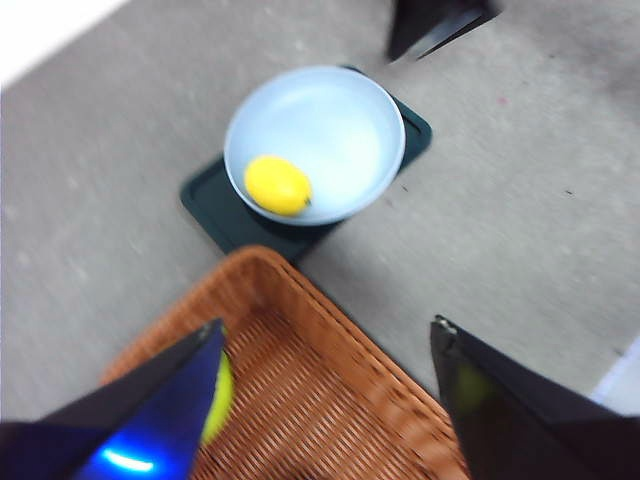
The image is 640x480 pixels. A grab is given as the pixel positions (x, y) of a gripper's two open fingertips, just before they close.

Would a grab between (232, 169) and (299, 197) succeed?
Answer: No

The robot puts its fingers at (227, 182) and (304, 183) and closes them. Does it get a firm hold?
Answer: No

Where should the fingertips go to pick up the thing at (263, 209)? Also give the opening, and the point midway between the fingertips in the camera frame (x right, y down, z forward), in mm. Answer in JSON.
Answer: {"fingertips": [[230, 204], [298, 162]], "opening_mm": 88, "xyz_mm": [-68, -63, 497]}

